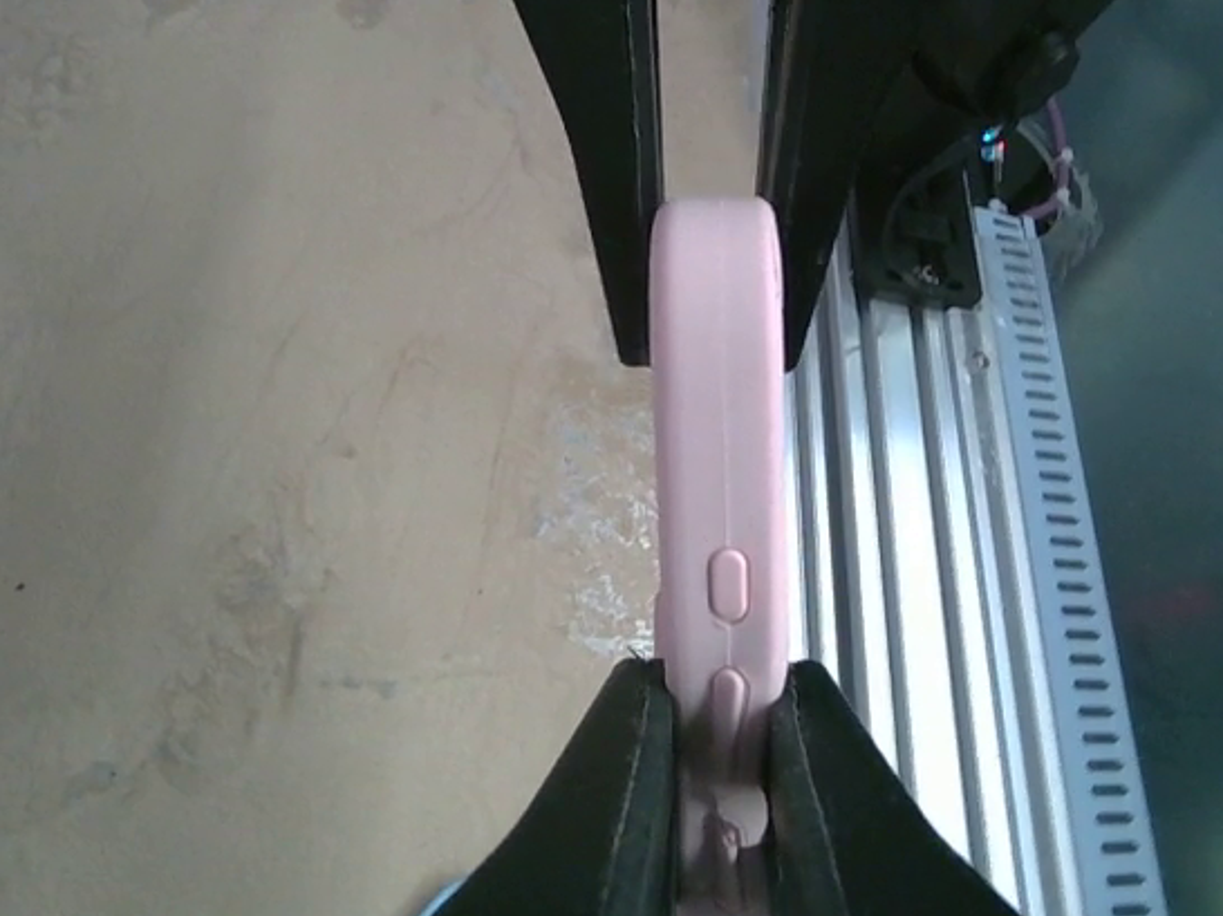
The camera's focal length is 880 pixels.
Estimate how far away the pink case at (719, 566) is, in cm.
7.9
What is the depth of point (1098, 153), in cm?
55.2
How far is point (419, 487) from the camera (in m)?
0.34
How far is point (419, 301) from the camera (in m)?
0.37
